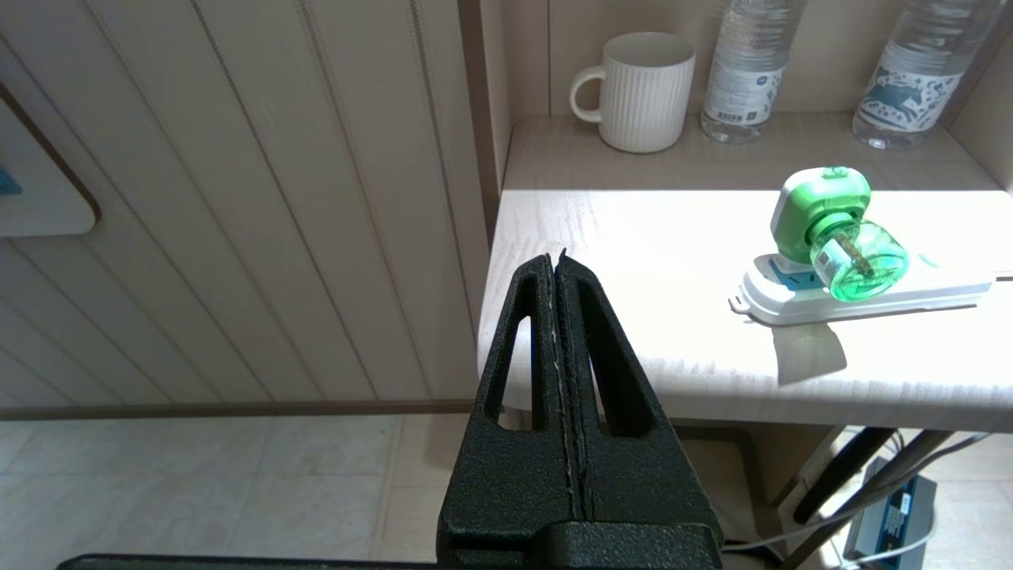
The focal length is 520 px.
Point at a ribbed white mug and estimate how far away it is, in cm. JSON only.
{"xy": [645, 119], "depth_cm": 51.2}
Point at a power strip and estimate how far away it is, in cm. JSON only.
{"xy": [891, 523], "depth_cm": 88.5}
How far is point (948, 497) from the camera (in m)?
0.960
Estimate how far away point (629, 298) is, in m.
0.404
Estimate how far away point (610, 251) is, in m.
0.443
